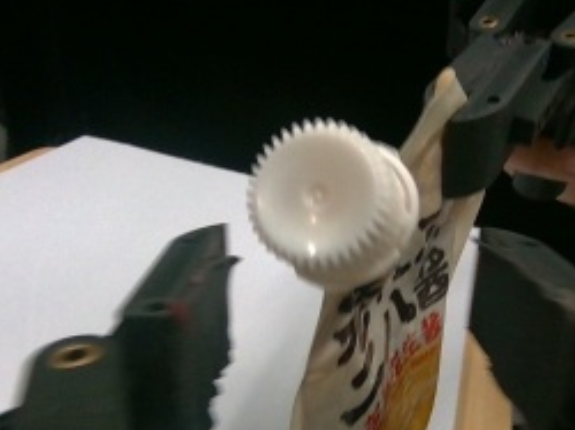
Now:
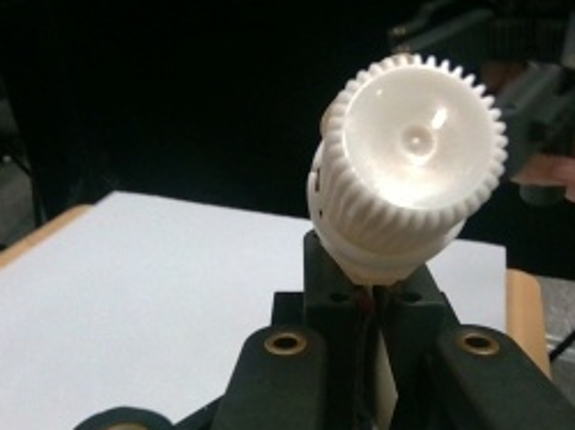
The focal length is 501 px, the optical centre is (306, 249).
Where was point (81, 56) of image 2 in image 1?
[70, 6]
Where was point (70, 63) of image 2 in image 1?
[57, 12]
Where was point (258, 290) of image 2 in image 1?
hidden
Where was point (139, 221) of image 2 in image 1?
[105, 166]
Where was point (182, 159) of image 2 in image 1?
[165, 126]
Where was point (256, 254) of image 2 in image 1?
[223, 208]
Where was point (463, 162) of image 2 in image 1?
moved
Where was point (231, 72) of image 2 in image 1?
[223, 40]
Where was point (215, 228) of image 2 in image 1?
[184, 181]
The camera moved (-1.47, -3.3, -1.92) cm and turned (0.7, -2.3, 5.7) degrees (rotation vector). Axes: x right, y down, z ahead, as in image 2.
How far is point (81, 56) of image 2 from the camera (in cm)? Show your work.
Match in image 1: (70, 6)
Lens distortion: small
With the camera's turn undone = (70, 6) rotated by (-0.7, 2.3, -5.7) degrees = (73, 41)
Parallax in y = 41 - 56 = -15 px
Pixels from centre = 41 - 249 = -208 px
Depth = (focal length × move down - pixels from centre × move ahead) / parallax = (501 × (-3.3) - (-208) × (-1.92)) / (-15) = (-1653.3 - 399.36) / (-15) = -2052.66 / (-15) = 136.8 cm
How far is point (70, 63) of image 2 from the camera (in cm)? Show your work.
Match in image 1: (57, 12)
Lens distortion: small
With the camera's turn undone = (57, 12) rotated by (-0.7, 2.3, -5.7) degrees = (62, 48)
Parallax in y = 48 - 63 = -15 px
Pixels from centre = 48 - 249 = -201 px
Depth = (focal length × move down - pixels from centre × move ahead) / parallax = (501 × (-3.3) - (-201) × (-1.92)) / (-15) = (-1653.3 - 385.92) / (-15) = -2039.22 / (-15) = 135.9 cm
